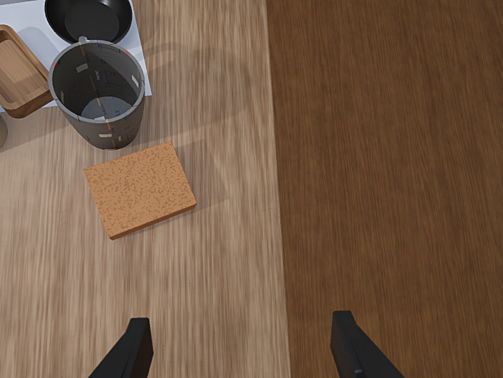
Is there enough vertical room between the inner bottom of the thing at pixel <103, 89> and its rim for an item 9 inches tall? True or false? False
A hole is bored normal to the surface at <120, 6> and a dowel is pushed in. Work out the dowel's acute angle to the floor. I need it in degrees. Roughly 39°
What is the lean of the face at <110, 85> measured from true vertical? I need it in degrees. Roughly 6°
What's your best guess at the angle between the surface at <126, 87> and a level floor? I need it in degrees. Roughly 84°
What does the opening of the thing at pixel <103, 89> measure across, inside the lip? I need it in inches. Roughly 3 inches
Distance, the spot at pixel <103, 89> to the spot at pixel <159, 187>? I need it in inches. Roughly 6 inches
